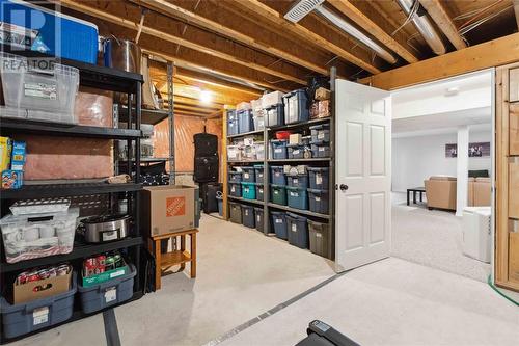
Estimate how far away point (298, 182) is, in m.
3.67
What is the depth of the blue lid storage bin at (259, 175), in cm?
446.5
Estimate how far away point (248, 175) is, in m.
4.68
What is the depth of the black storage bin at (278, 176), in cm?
405.9
